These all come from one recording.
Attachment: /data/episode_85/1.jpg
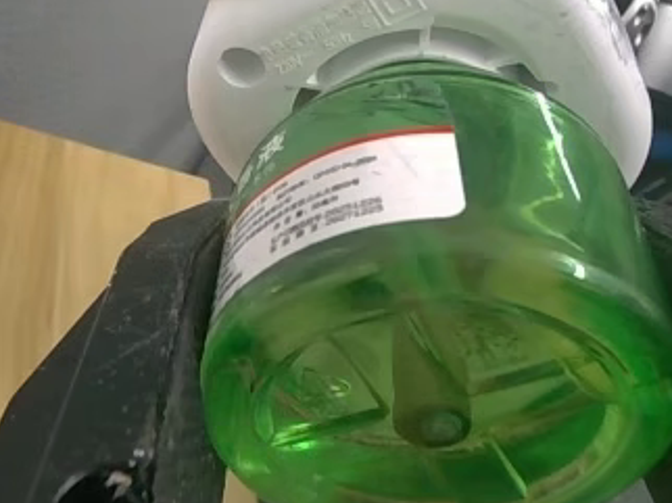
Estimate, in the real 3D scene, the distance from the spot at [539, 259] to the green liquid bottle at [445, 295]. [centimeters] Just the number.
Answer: 0.8
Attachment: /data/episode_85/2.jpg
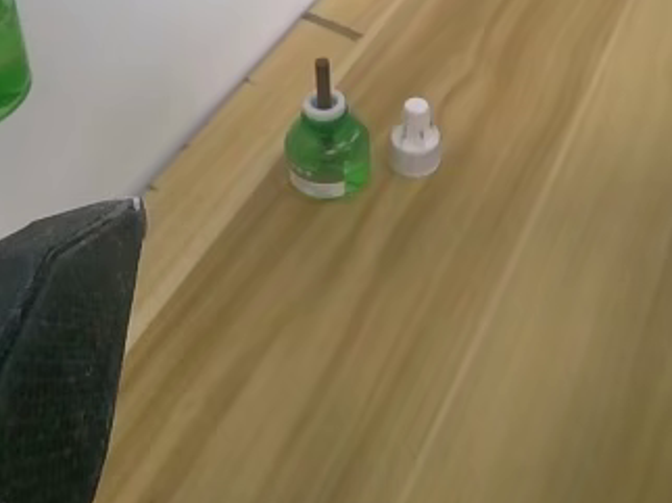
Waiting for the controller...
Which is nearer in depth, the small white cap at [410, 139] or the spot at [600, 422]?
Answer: spot at [600, 422]
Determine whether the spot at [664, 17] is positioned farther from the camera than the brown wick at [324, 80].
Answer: Yes.
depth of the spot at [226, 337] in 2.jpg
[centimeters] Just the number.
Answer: 38.5
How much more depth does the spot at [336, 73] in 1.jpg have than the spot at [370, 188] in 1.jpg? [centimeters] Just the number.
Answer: 3.0
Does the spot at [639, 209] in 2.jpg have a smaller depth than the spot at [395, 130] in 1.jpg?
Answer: No.
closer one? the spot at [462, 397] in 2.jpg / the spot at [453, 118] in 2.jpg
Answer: spot at [462, 397] in 2.jpg
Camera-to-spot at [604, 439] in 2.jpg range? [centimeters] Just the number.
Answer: 34.1
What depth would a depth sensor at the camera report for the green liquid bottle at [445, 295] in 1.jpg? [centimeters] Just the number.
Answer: 6.5
